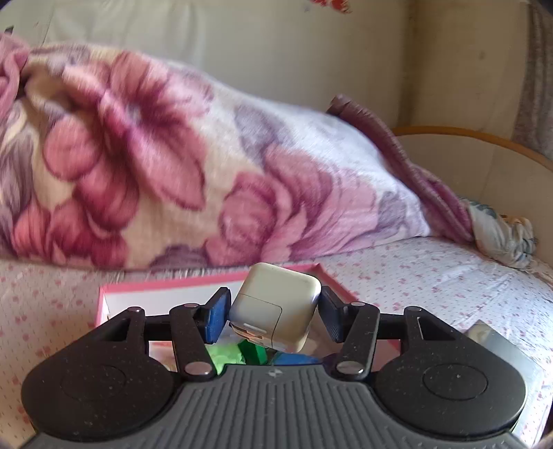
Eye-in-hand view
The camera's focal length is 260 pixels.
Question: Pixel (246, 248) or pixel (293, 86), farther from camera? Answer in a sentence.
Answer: Of pixel (246, 248) and pixel (293, 86), the camera is farther from pixel (293, 86).

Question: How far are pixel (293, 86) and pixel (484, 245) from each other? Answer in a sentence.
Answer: The distance from pixel (293, 86) to pixel (484, 245) is 107.3 centimetres.

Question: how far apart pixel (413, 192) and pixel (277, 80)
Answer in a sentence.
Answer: Pixel (413, 192) and pixel (277, 80) are 78.6 centimetres apart.

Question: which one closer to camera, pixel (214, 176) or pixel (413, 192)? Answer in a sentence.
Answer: Of pixel (214, 176) and pixel (413, 192), the camera is closer to pixel (214, 176).

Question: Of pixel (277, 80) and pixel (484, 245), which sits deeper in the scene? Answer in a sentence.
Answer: Of pixel (277, 80) and pixel (484, 245), the one farther from the camera is pixel (277, 80).

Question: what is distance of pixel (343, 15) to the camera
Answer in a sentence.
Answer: Judging by eye, pixel (343, 15) is 101.6 centimetres from the camera.

